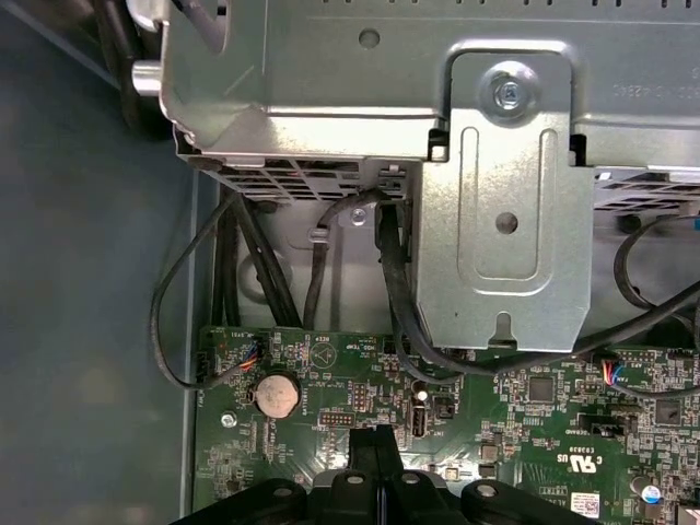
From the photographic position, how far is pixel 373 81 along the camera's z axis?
123mm

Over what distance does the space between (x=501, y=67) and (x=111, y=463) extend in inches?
6.82

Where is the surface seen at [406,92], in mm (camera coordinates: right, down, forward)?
(17, -50, 123)

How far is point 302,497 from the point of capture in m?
0.10

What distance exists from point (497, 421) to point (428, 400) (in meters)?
0.03

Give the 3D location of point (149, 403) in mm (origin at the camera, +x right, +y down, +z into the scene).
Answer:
(-77, 53, 167)

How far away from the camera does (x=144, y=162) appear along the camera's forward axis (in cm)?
15.6

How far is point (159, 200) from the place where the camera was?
0.554ft

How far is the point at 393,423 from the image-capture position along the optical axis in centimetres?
20.4

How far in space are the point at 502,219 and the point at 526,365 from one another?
97mm

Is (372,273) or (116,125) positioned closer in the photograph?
(116,125)

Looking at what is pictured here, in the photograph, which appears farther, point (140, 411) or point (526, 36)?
point (140, 411)

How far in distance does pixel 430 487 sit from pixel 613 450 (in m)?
0.14

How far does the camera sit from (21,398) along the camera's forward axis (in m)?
0.10

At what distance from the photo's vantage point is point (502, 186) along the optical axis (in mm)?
121

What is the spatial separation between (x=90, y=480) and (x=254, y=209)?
13.3 centimetres

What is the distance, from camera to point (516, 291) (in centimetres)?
12.1

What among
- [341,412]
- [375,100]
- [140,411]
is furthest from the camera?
[341,412]

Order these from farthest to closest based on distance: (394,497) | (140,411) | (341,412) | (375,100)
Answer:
(341,412)
(140,411)
(375,100)
(394,497)

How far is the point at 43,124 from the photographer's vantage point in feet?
0.34

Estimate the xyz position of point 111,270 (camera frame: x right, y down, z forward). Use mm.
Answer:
(-76, 1, 138)

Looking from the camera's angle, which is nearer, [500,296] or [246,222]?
[500,296]

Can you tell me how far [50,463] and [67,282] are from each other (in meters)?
0.05
